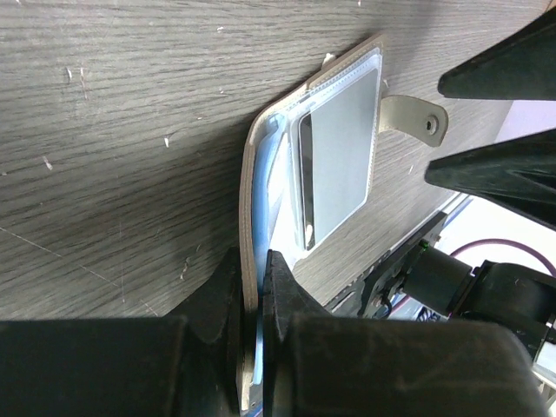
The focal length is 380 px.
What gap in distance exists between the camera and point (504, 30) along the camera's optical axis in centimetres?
35.1

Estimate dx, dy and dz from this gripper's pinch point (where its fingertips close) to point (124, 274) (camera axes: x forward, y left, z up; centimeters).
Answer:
(-2.6, 4.1, -0.3)

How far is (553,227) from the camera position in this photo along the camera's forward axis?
0.576 ft

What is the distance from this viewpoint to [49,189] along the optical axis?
0.298ft

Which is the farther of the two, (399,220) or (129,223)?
(399,220)

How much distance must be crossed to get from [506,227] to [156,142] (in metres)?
0.699

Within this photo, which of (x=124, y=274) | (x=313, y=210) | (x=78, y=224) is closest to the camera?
(x=78, y=224)

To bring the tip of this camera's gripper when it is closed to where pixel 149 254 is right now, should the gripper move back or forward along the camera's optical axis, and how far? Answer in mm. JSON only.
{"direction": "back", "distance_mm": 20}

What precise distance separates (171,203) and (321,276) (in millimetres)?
167

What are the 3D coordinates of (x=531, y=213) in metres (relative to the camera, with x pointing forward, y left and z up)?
(0.179, -0.117, -0.002)

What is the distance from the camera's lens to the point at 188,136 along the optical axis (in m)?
0.119

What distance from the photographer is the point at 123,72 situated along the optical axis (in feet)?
0.304

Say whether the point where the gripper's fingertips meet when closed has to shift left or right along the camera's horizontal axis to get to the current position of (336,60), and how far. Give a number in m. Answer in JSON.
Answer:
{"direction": "right", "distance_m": 0.036}

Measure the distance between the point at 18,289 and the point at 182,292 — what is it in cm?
6.5

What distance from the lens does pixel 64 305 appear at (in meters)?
0.110

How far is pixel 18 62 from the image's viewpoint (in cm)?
7.4

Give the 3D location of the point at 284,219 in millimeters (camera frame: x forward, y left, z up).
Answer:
(171, -3, -5)

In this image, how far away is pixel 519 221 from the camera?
645 millimetres

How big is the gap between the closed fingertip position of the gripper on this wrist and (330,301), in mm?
182

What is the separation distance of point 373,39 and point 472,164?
7.2 centimetres

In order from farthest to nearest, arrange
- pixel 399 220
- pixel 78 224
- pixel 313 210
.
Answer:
pixel 399 220 → pixel 313 210 → pixel 78 224

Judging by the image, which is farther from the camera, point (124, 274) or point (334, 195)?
point (334, 195)

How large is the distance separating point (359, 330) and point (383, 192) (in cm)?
26.8

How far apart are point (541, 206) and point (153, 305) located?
177 mm

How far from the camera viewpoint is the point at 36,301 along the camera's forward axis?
0.333 feet

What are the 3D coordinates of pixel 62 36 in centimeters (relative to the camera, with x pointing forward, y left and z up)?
(7.9, 4.7, 3.8)

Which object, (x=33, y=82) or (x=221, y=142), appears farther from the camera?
(x=221, y=142)
